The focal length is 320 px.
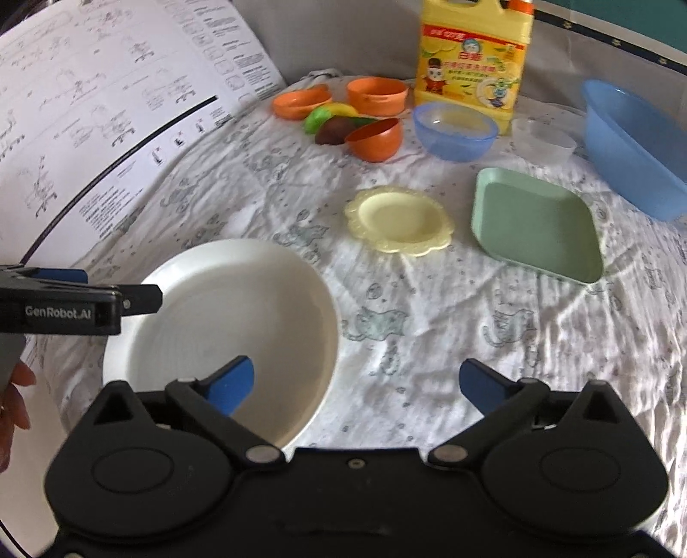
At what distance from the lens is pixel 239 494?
44mm

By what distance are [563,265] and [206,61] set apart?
2.118 feet

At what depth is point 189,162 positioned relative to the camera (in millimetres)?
373

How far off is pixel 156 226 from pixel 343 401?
28.4 centimetres

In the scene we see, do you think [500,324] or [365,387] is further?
[500,324]

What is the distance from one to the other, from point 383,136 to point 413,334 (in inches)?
8.03

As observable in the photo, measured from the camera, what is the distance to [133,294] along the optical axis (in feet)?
0.497

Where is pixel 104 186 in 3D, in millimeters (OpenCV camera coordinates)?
(-343, -133, 321)

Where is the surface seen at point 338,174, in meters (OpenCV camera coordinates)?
(-0.018, -0.117, 0.330)

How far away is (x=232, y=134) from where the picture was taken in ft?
1.342

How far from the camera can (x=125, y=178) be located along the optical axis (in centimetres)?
34.3

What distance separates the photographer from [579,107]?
39.3 centimetres

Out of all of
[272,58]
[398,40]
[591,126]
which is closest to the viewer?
[591,126]

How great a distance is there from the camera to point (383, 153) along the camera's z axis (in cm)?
31.8

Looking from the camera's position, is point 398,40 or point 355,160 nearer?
point 355,160

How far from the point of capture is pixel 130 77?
335 mm

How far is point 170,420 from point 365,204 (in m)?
0.250

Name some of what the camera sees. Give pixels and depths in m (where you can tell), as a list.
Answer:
- yellow detergent bottle [472, 56]: 0.318 m
- clear bowl [542, 142]
- small yellow scalloped plate [399, 219]: 0.284 m
- printed instruction sheet [86, 129]
- green square plate [536, 223]: 0.284 m
- blue bowl [455, 130]
